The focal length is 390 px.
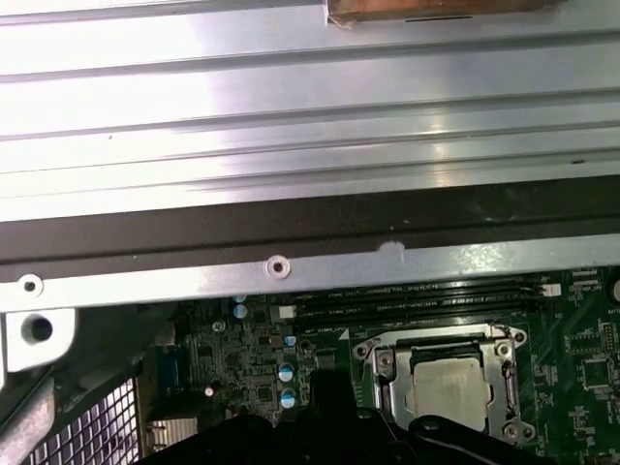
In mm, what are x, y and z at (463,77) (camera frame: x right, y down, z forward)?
(104, -106, 256)

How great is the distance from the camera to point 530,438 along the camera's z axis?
0.223 metres

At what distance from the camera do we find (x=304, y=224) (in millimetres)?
77

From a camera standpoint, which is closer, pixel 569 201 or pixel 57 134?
pixel 569 201

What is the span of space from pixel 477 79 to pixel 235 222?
24.2 cm

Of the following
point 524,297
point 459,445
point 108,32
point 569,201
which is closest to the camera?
point 569,201

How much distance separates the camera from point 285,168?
259 millimetres

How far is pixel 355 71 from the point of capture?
254mm

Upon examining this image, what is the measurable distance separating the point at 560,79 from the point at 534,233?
0.802 ft

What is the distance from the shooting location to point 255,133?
256 millimetres

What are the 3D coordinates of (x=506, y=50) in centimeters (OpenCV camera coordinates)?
(13.3, -12.5, 25.6)

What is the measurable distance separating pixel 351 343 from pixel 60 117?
0.776 feet

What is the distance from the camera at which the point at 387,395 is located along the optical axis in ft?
0.718

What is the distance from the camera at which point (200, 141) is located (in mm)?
255

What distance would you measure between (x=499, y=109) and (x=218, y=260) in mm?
250

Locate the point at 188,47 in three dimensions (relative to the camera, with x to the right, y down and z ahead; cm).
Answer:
(-7.8, -12.3, 24.9)

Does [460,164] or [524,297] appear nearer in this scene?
[524,297]

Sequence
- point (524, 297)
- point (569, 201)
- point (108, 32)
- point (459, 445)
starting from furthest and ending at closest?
point (108, 32), point (524, 297), point (459, 445), point (569, 201)

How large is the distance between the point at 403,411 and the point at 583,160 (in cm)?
21.0

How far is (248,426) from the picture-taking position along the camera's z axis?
103mm

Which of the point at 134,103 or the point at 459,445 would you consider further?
the point at 134,103

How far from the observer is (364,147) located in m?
0.259

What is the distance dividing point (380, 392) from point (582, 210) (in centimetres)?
17.2
